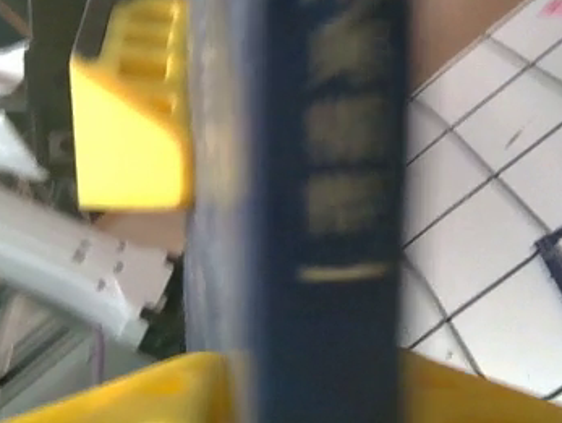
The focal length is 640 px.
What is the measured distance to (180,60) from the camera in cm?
14.1

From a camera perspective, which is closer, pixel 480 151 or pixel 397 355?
pixel 397 355

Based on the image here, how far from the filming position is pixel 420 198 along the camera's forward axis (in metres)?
0.604

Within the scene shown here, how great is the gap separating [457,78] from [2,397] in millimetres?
768

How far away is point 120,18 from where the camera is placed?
0.154m

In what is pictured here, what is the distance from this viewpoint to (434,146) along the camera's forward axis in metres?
0.639

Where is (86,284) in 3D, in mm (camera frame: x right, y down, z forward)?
(-139, 51, 465)

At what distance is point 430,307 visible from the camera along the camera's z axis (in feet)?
1.690

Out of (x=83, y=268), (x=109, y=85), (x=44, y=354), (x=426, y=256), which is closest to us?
(x=109, y=85)

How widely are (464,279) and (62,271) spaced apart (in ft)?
0.997

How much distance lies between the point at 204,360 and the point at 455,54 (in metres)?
0.699

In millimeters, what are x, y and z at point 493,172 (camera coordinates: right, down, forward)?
(187, -35, 561)

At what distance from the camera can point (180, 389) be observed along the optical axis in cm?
8.0

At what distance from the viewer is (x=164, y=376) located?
0.084 m

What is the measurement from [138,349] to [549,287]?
0.969ft

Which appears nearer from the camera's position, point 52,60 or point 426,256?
point 52,60

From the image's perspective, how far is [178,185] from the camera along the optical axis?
0.125 metres

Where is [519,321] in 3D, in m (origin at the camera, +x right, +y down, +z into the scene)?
(0.166, 0.076, 0.453)

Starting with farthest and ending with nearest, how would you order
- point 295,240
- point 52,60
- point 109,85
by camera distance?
point 52,60, point 109,85, point 295,240

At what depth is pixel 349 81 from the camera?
0.051m

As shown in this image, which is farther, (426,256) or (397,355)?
(426,256)

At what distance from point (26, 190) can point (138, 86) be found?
0.377 meters

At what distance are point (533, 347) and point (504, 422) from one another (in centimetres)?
39.5
